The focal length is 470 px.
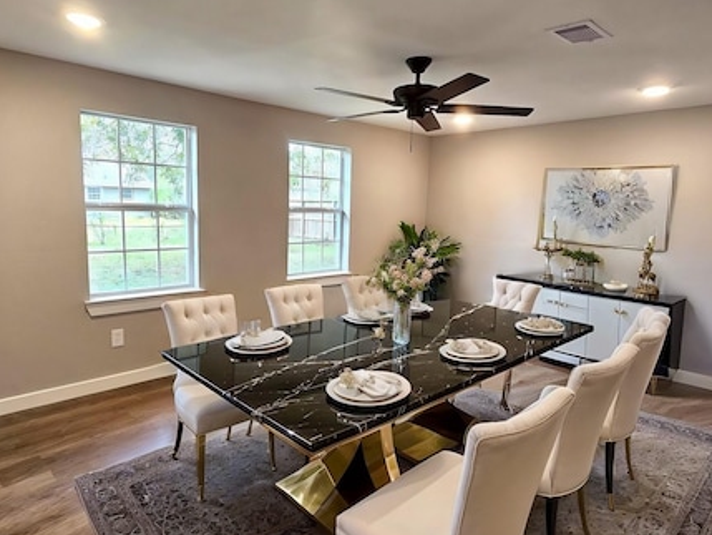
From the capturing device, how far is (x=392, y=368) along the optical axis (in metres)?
2.27

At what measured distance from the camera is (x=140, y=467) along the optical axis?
2.64 metres

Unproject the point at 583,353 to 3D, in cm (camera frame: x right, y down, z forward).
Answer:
(212, 80, 450)

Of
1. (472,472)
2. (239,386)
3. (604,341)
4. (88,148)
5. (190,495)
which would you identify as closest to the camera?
(472,472)

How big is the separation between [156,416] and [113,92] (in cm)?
241

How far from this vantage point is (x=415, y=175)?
6003 mm

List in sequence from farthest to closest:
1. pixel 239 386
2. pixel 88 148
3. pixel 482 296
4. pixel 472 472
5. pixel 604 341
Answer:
pixel 482 296 → pixel 604 341 → pixel 88 148 → pixel 239 386 → pixel 472 472

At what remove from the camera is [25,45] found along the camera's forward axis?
291cm

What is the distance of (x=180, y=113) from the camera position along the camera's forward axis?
152 inches

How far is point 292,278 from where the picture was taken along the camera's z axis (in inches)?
194

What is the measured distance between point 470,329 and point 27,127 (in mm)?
3236

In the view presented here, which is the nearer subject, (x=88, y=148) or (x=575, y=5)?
(x=575, y=5)

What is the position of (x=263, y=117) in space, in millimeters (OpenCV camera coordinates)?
(-880, -1412, 4411)

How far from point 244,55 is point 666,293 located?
13.4 feet

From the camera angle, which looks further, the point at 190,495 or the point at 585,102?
the point at 585,102

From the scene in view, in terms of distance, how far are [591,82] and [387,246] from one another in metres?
2.93

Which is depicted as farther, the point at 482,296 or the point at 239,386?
the point at 482,296

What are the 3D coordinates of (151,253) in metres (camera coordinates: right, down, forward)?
(-1.73, -0.12, 3.95)

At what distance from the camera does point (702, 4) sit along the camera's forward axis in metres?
2.13

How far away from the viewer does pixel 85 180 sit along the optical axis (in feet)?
11.5

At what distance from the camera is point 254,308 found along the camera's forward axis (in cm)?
456

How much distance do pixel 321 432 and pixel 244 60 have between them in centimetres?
251

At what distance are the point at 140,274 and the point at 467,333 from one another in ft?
8.85
